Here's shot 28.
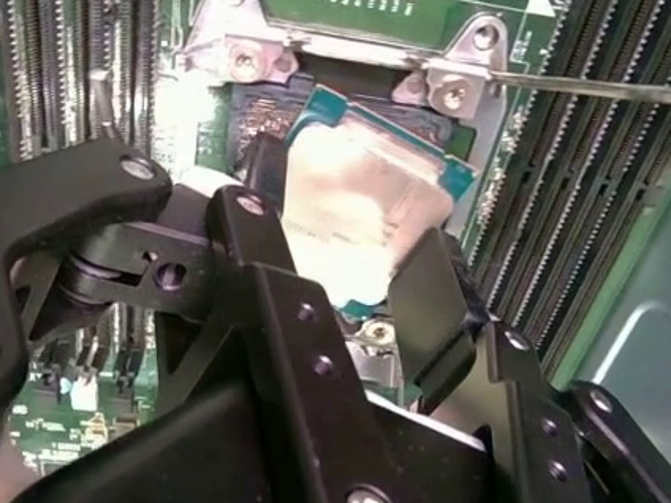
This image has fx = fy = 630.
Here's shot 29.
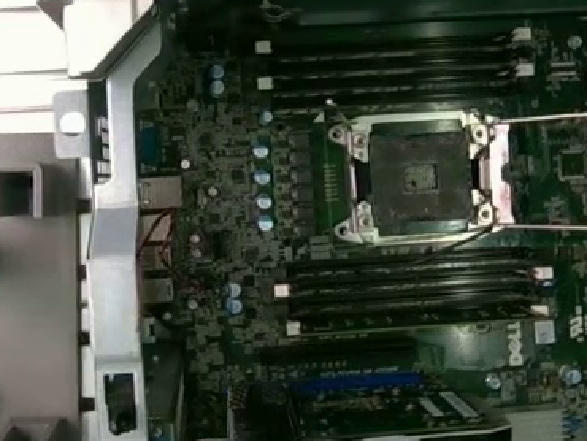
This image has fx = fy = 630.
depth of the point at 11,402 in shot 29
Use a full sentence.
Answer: The point at 11,402 in shot 29 lies at roughly 36.4 cm from the camera.
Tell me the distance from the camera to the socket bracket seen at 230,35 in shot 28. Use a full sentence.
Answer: The camera's distance to the socket bracket seen at 230,35 in shot 28 comes out to 13.3 cm.
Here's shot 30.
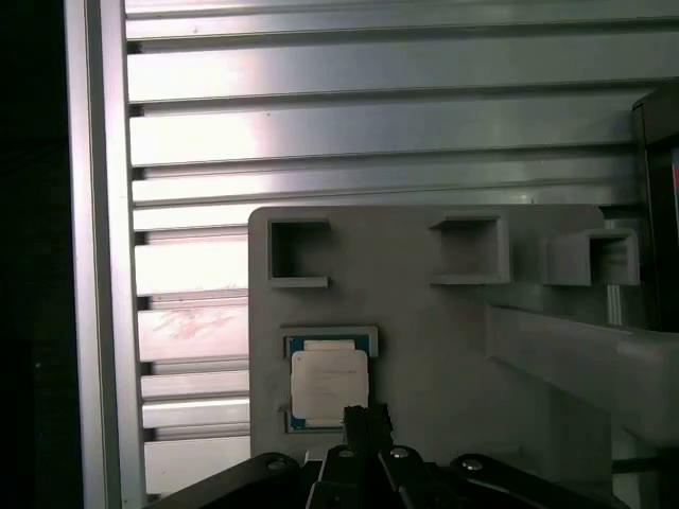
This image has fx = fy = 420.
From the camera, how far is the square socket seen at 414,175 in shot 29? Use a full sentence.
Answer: The square socket seen at 414,175 in shot 29 is at a depth of 37.3 cm.
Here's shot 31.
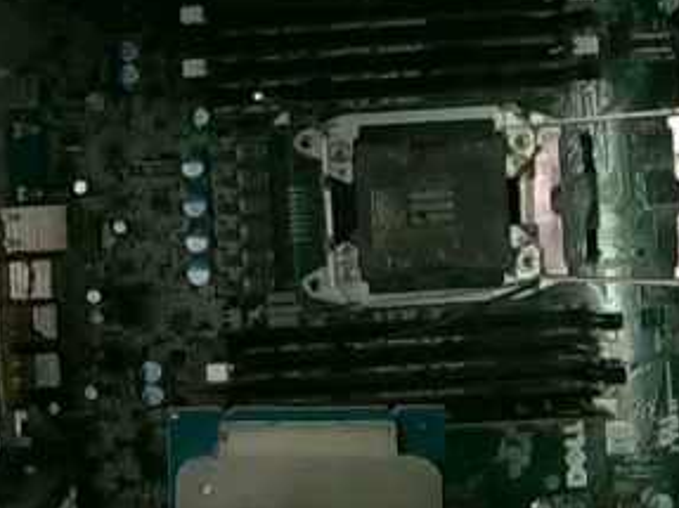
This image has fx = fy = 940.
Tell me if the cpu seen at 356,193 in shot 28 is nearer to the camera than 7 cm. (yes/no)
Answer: No.
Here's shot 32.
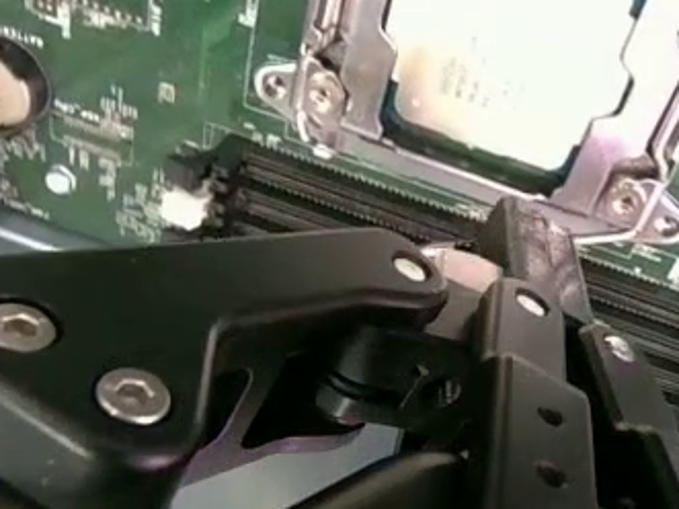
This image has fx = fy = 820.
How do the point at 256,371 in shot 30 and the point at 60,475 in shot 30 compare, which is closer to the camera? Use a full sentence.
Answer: When the point at 256,371 in shot 30 and the point at 60,475 in shot 30 are compared by distance to the camera, the closer is the point at 256,371 in shot 30.
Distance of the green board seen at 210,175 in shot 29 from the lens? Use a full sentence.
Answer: The depth at the green board seen at 210,175 in shot 29 is 35.8 cm.
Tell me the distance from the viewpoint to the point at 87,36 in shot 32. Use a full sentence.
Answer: Looking through the camera, the point at 87,36 in shot 32 is about 19.8 cm away.
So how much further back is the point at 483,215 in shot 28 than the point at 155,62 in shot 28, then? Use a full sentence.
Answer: From the viewpoint, the point at 483,215 in shot 28 is farther than the point at 155,62 in shot 28 by approximately 2.7 cm.
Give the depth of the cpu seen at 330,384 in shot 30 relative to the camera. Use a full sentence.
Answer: The cpu seen at 330,384 in shot 30 is at a depth of 23.4 cm.
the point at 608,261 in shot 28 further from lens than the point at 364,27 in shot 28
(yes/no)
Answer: Yes.
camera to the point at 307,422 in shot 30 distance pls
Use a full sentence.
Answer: The depth of the point at 307,422 in shot 30 is 23.6 cm.
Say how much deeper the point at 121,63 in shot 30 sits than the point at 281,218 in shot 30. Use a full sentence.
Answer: Depth-wise, the point at 121,63 in shot 30 exceeds the point at 281,218 in shot 30 by 4.5 cm.
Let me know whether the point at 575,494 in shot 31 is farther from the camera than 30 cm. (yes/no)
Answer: Yes.
